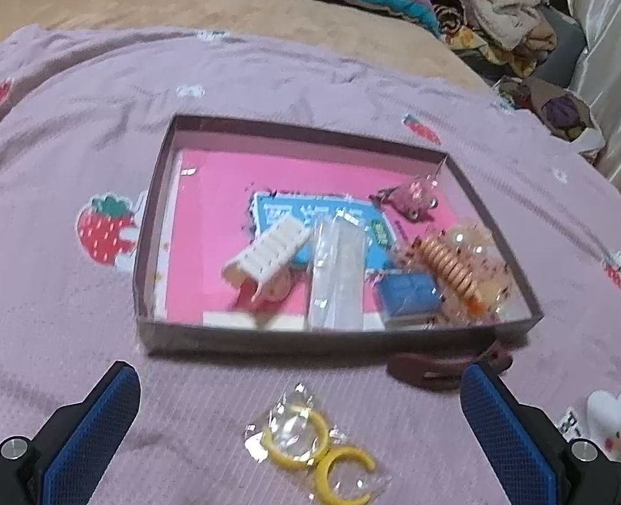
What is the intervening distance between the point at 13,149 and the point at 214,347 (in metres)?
0.275

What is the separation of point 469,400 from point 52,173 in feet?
1.130

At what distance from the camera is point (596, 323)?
1.142 ft

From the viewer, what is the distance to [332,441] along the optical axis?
21.3cm

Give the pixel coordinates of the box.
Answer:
(336, 328)

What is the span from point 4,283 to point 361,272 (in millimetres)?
254

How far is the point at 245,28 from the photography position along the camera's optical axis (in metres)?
0.676

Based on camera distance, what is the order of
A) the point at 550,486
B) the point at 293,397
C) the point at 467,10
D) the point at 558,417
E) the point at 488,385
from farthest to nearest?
the point at 467,10 > the point at 558,417 > the point at 293,397 > the point at 488,385 > the point at 550,486

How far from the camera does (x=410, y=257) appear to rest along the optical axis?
12.11 inches

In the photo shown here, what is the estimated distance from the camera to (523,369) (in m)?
0.286

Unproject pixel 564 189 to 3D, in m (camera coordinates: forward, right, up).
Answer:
(0.539, 0.410, 0.103)

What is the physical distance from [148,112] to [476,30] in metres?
1.669

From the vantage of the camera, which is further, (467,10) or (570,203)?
(467,10)

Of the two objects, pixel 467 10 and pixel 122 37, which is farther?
pixel 467 10

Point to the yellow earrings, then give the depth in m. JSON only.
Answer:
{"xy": [316, 448], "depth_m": 0.203}

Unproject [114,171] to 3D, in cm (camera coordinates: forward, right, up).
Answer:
(31.4, -17.2, 7.2)

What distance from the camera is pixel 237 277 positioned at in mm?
236

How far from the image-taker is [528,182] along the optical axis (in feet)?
1.659

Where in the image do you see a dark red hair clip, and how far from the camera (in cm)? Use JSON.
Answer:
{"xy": [444, 365], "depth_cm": 24.6}

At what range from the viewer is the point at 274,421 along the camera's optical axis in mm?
213
